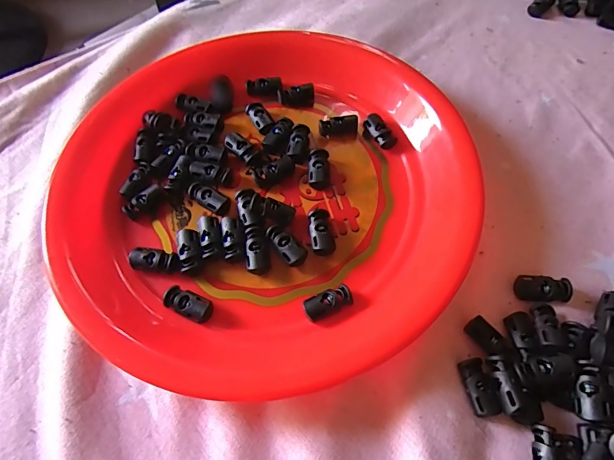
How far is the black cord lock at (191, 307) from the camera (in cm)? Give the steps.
Endpoints: (165, 292), (211, 315)
True size ≈ 2.9 cm
Size in the image = √((211 − 165)² + (315 − 292)²) = 51 px
Focal length ≈ 400 px
Depth = focal length × true size ÷ size in the image = 400 × 2.9 ÷ 51 = 22.7 cm
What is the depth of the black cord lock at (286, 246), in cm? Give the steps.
Endpoints: (268, 227), (303, 262)
True size ≈ 3.0 cm
Size in the image = √((303 − 268)² + (262 − 227)²) = 49 px
Depth = focal length × true size ÷ size in the image = 400 × 3.0 ÷ 49 = 24.5 cm
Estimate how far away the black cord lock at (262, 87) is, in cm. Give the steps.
Endpoints: (246, 88), (282, 88)
True size ≈ 2.8 cm
Size in the image = 282 − 246 = 36 px
Depth = focal length × true size ÷ size in the image = 400 × 2.8 ÷ 36 = 31.1 cm
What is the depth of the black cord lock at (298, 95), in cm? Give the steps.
Endpoints: (278, 95), (314, 95)
True size ≈ 2.7 cm
Size in the image = 314 − 278 = 36 px
Depth = focal length × true size ÷ size in the image = 400 × 2.7 ÷ 36 = 30.0 cm
